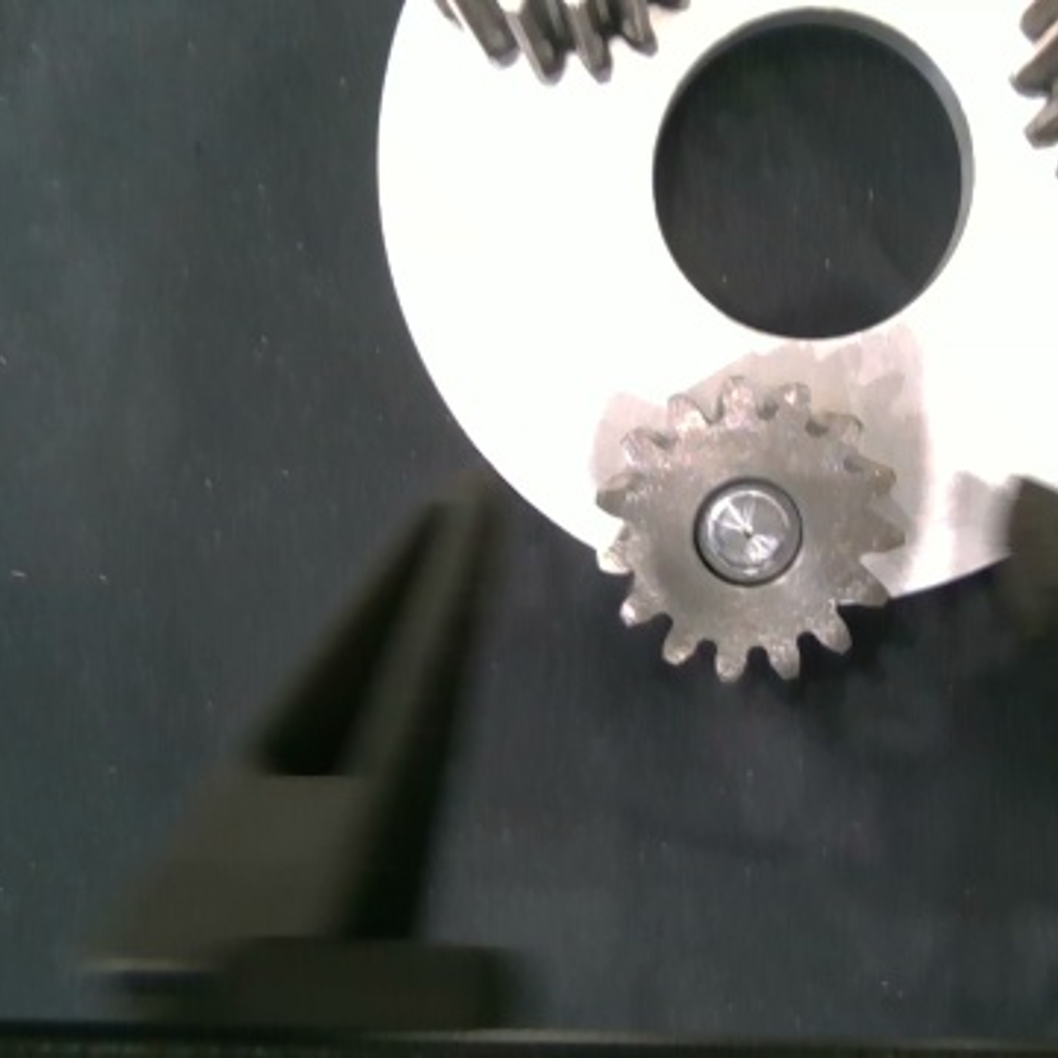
width (the carrier pin at (747, 530)) ... 1.4 centimeters
distance camera to the carrier pin at (747, 530) ... 12.6 centimeters
